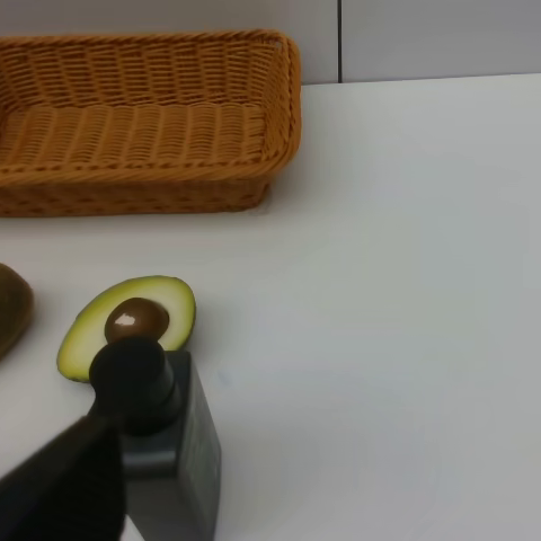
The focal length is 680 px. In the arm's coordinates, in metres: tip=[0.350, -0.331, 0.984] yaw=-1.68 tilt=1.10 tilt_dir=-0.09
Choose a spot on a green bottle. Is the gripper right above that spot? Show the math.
Green bottle: at (163, 445)
Going straight down, the gripper lands: below the picture
Offset right in the picture ≈ -0.083 m
Offset up in the picture ≈ 0.085 m
Picture right, in the arm's axes = (cos(yaw), sin(yaw)) = (cos(-1.68), sin(-1.68)) = (-0.109, -0.994)
Picture up, in the arm's axes = (-sin(yaw), cos(yaw)) = (0.994, -0.109)
Move = offset right * picture right + offset up * picture up = -0.083 * (-0.109, -0.994) + 0.085 * (0.994, -0.109) = (0.094, 0.073) m
Goal = tip + move = (0.350, -0.331) + (0.094, 0.073) = (0.444, -0.258) m
Length of the move = sqrt(0.094^2 + 0.073^2) = 0.119 m
Lined up (within 0.02 m)? 0.119 >= 0.02, so no
